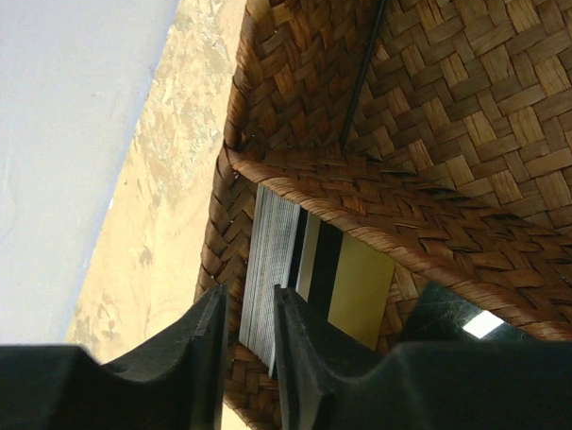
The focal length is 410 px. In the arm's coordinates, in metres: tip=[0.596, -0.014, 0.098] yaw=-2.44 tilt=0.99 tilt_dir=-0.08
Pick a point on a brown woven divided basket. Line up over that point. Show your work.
Brown woven divided basket: pixel (500, 110)
Going straight down, the gripper lands at: (368, 271)
Offset right in the picture ≈ 0.056 m
Offset up in the picture ≈ 0.072 m
Picture right, in the arm's axes = (cos(yaw), sin(yaw)) = (cos(-2.44), sin(-2.44)) = (-0.764, -0.645)
Picture up, in the arm's axes = (-sin(yaw), cos(yaw)) = (0.645, -0.764)
Move = offset right × picture right + offset up × picture up = 0.056 × (-0.764, -0.645) + 0.072 × (0.645, -0.764) = (0.004, -0.091) m
New position = tip + move = (0.596, -0.014) + (0.004, -0.091) = (0.600, -0.105) m
Distance to move = √(0.004² + (-0.091)²) = 0.091 m
Lined up to begin with (within 0.02 m)? 0.091 ≥ 0.02, so no
